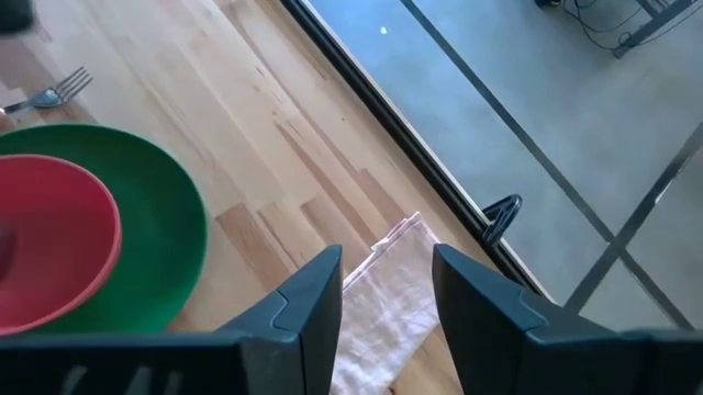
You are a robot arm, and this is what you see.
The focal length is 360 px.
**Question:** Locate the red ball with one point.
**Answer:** red ball not found

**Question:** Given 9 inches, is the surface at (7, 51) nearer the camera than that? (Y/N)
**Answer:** N

